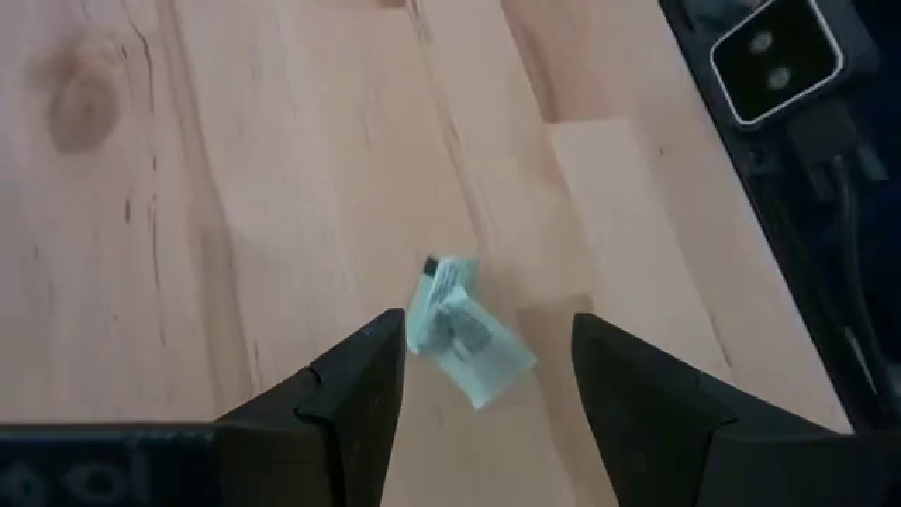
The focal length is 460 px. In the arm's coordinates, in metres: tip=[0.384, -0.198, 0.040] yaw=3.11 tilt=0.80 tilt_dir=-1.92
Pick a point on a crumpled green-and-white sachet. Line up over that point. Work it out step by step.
Crumpled green-and-white sachet: pixel (462, 334)
Spot straight below the gripper: (448, 364)
Offset right in the image ≈ 0.004 m
Offset up in the image ≈ 0.010 m
Image right, in the arm's axes = (cos(yaw), sin(yaw)) = (cos(3.11), sin(3.11)) = (-1.000, 0.032)
Image up, in the arm's axes = (-sin(yaw), cos(yaw)) = (-0.032, -1.000)
Move = offset right × image right + offset up × image up = 0.004 × (-1.000, 0.032) + 0.010 × (-0.032, -1.000) = (-0.004, -0.010) m
Target = tip + move = (0.384, -0.198) + (-0.004, -0.010) = (0.380, -0.208) m
Length of the move = √((-0.004)² + (-0.010)²) = 0.011 m
Lined up already (within 0.02 m)? 0.011 < 0.02, so yes
